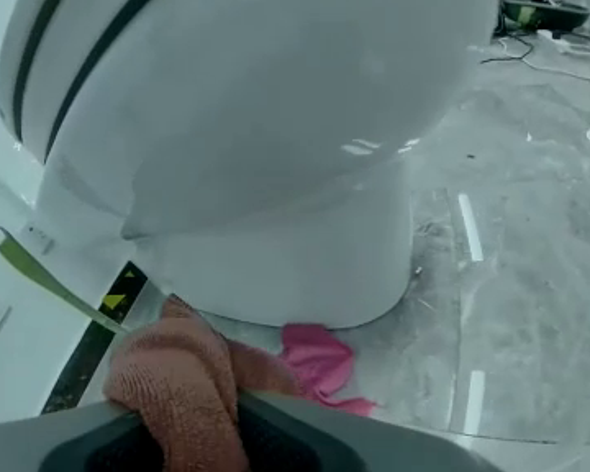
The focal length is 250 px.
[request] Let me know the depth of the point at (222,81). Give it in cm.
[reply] 9.1 cm or so.
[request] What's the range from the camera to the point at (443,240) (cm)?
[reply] Estimated at 40.8 cm.
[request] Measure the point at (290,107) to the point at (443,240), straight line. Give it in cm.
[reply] Looks like 39.2 cm.
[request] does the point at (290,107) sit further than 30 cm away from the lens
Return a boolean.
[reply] false
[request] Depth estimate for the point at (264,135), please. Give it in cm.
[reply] It's 11.7 cm away.
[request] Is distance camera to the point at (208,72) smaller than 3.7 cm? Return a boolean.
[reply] false
